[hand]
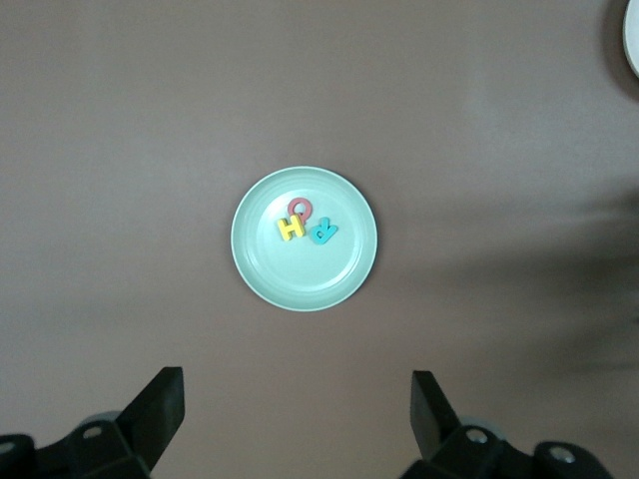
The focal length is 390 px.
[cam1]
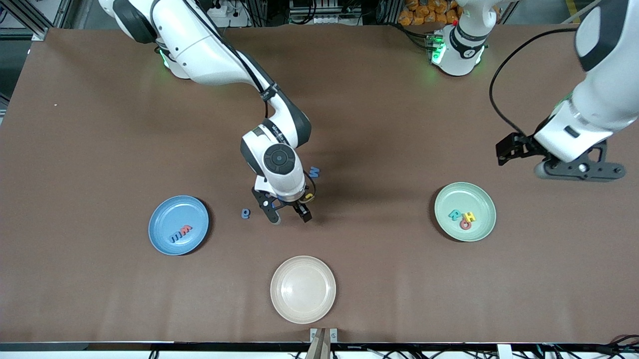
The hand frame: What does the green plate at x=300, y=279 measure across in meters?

0.200

